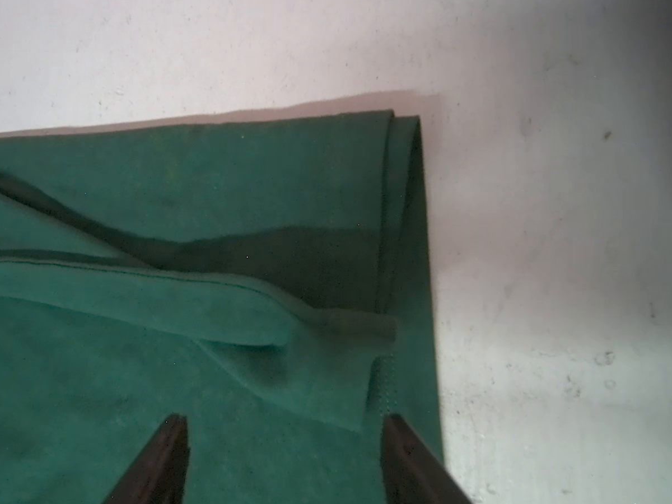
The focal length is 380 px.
Which way should the end effector shift to line up with the green cloth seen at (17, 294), left or right?
A. left
B. right
A. left
Distance from the jaw tips to the green cloth along the approach axis?
A. 71.8 centimeters
B. 38.3 centimeters
C. 10.9 centimeters
D. 20.4 centimeters
C. 10.9 centimeters
